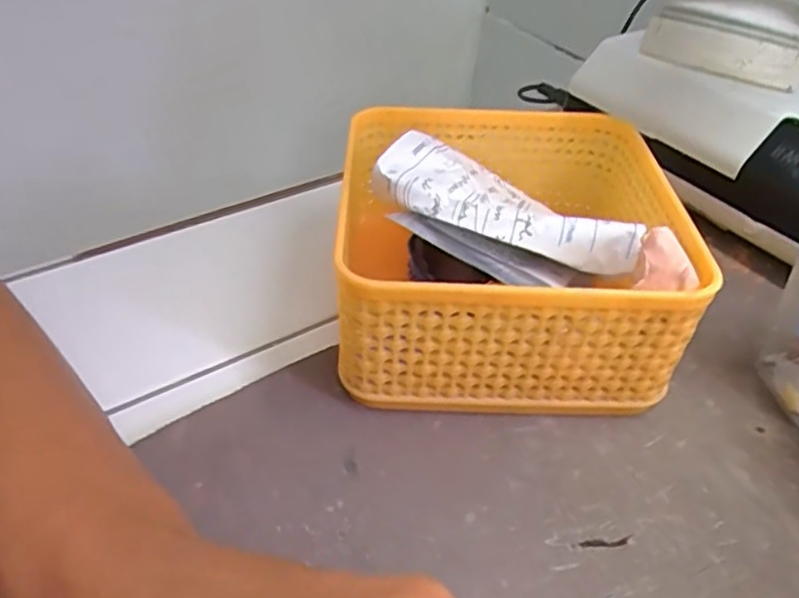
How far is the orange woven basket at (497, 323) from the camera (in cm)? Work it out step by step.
Endpoints: (335, 273), (722, 273)
Actual span ≈ 16.4 cm
Apparent span = 722 - 335 = 387 px
Focal length ≈ 630 px
Distance from the camera = focal length * actual span / apparent span = 630 * 16.4 / 387 = 26.7 cm
